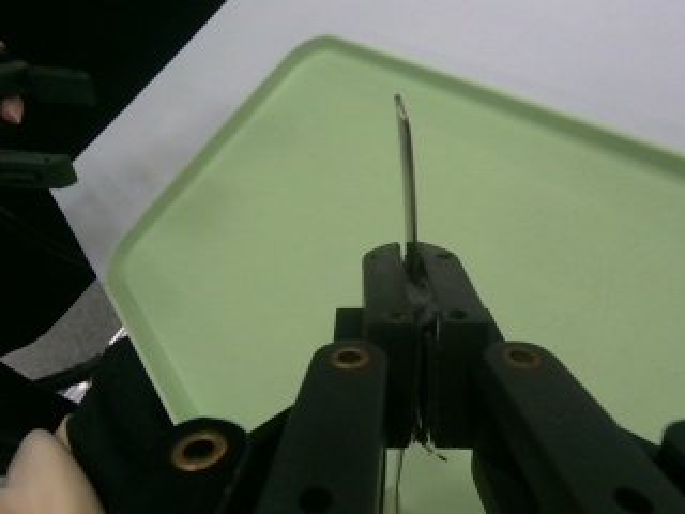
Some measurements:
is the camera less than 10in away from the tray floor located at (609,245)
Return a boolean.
True
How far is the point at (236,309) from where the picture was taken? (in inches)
12.1in.
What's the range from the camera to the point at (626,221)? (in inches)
8.2in.
